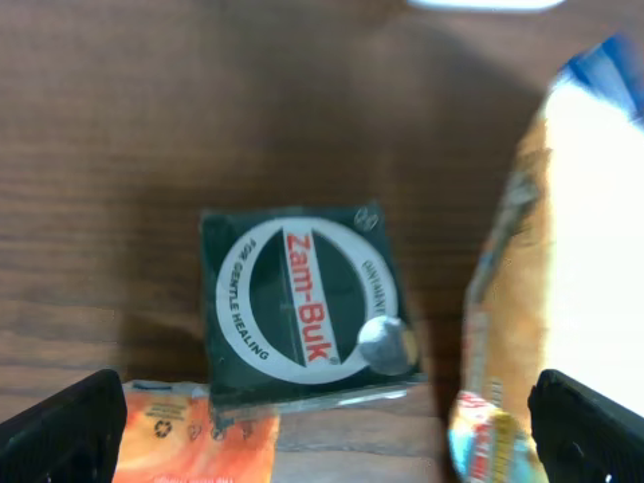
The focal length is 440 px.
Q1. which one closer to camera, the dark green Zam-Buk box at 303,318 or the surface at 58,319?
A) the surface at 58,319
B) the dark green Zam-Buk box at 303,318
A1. B

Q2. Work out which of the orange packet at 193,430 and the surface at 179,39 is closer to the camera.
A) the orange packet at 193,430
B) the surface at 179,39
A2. A

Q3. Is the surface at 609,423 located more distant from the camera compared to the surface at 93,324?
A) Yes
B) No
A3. B

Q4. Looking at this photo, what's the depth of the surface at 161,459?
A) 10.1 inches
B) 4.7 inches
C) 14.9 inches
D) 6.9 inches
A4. B

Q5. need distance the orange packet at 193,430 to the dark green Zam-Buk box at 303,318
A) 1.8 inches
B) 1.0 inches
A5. A

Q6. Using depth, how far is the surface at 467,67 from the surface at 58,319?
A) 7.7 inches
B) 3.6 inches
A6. A

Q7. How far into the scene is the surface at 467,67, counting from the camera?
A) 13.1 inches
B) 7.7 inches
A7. B

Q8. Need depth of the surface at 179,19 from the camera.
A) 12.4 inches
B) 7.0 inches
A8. B

